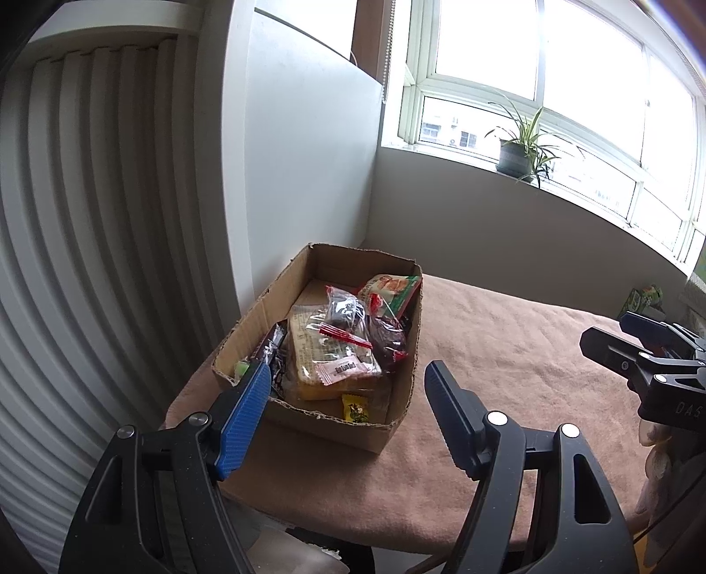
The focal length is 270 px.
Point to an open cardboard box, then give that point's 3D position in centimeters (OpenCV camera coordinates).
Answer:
[404, 353], at (5.4, 5.7, 25.2)

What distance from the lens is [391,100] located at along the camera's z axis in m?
0.711

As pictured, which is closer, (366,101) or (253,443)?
(253,443)

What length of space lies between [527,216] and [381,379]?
75.3cm

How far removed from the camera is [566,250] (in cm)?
68.1

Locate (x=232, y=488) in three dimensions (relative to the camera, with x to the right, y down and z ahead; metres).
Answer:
(-0.097, 0.164, 0.170)

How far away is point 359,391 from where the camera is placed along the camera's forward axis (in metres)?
0.244

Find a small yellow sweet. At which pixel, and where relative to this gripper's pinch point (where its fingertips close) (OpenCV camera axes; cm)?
(354, 408), offset (0.6, 7.1, 10.4)

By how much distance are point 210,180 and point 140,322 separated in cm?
22.8

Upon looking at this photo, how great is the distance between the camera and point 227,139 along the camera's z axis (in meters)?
0.205

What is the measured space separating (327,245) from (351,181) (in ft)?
0.989

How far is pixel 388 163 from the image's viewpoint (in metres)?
0.763

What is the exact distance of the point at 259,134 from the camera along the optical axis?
0.255 m

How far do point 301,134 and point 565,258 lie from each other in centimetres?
88.1

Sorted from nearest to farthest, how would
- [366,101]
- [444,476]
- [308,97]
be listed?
[444,476] < [308,97] < [366,101]

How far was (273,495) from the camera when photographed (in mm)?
172

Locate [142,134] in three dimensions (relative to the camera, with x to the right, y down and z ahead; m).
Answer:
(-0.241, -0.186, 0.207)

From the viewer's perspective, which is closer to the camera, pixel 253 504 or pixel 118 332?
pixel 253 504

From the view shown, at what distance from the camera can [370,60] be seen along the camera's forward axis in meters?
0.571
